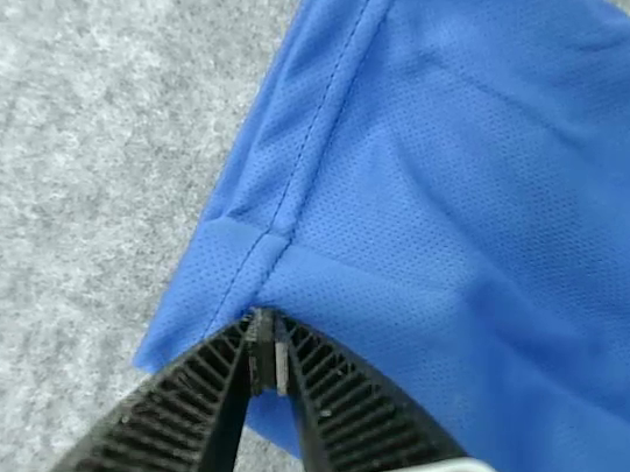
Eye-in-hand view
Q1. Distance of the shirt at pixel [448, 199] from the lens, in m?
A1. 0.137 m.

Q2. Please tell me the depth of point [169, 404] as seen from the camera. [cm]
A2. 9.2 cm.

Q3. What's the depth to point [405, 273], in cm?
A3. 13.4 cm.

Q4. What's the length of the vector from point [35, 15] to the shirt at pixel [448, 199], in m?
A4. 0.117 m.

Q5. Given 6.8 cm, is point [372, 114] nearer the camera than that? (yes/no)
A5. No.

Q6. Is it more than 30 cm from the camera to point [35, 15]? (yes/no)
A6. No.

